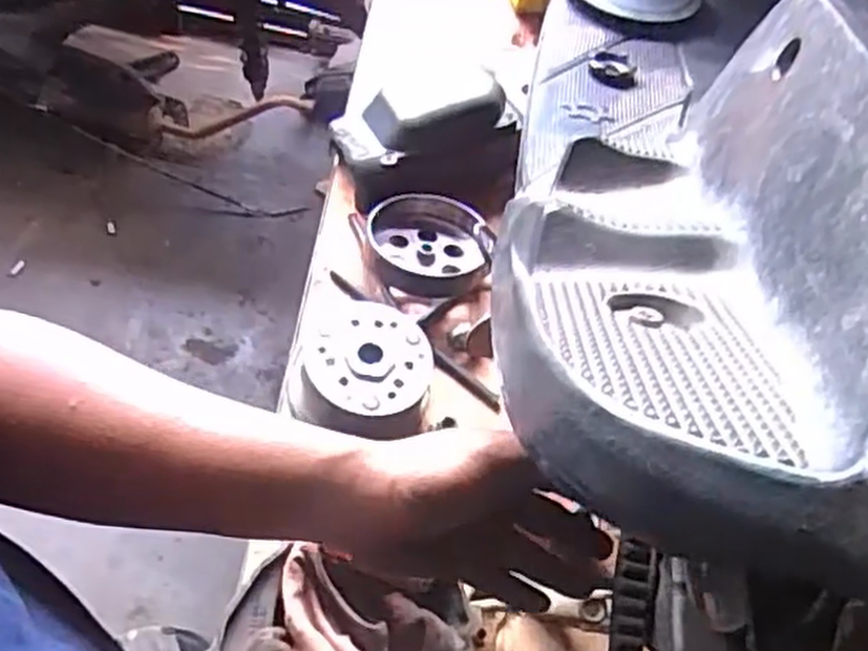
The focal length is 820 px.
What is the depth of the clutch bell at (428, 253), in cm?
78.3
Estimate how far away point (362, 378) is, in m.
0.66
